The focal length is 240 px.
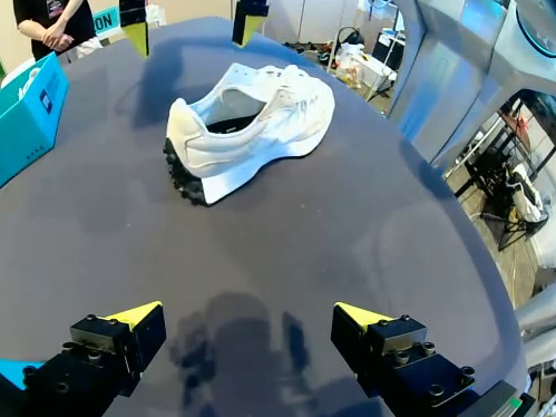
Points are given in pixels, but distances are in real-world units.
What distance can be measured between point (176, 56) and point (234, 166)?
490 mm

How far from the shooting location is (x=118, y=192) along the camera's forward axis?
271mm

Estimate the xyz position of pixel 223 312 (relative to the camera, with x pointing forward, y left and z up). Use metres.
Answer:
(0.218, 0.053, -0.106)

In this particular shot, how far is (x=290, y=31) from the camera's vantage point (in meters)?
2.05

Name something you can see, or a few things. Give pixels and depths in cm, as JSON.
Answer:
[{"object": "white sneaker", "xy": [249, 128], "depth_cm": 23.9}]

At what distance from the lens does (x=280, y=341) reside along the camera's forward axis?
0.689 feet

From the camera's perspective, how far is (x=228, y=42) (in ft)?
1.85

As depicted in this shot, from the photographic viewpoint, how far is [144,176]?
289mm

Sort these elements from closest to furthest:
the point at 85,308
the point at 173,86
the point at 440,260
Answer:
the point at 85,308
the point at 440,260
the point at 173,86

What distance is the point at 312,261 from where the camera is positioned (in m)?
0.26

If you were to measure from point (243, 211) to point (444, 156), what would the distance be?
749 millimetres

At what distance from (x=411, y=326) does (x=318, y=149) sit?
12.24 inches

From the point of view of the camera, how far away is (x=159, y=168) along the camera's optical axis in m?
0.30

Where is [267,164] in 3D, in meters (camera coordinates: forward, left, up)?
(0.323, 0.013, 0.061)

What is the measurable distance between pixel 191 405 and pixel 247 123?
1.129 ft

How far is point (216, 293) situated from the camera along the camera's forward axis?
0.23 meters

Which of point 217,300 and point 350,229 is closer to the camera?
point 217,300

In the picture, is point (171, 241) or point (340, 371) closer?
point (340, 371)
